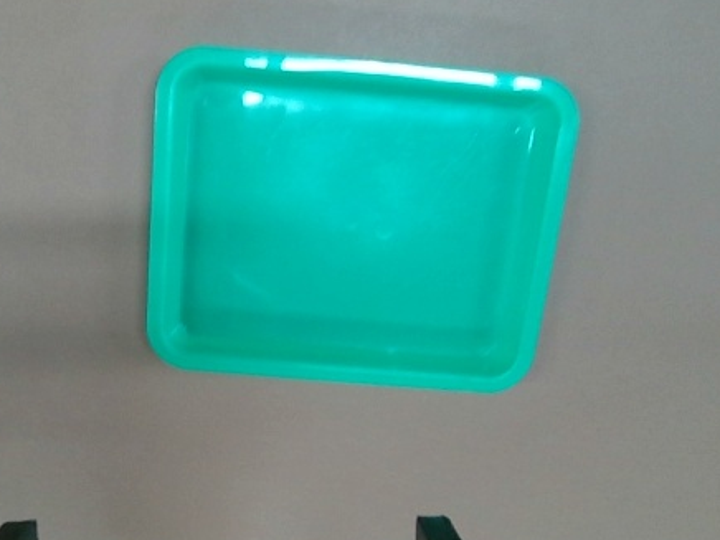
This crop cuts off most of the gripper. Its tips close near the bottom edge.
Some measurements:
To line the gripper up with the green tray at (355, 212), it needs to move 3.4 inches right.
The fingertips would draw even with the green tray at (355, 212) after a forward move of 15.4 inches.
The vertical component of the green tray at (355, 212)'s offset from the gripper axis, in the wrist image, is 3.4 inches up.
